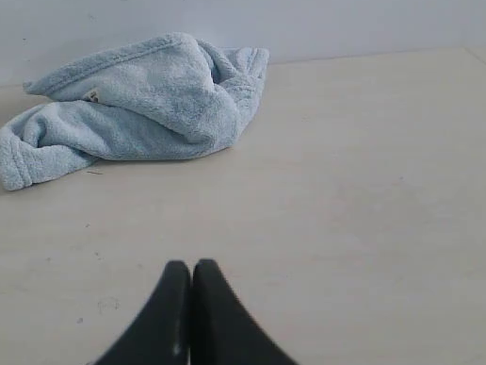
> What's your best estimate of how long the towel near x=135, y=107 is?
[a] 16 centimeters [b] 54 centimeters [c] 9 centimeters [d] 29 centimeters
[d]
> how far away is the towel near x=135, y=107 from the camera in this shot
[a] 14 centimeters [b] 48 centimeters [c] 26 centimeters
[b]
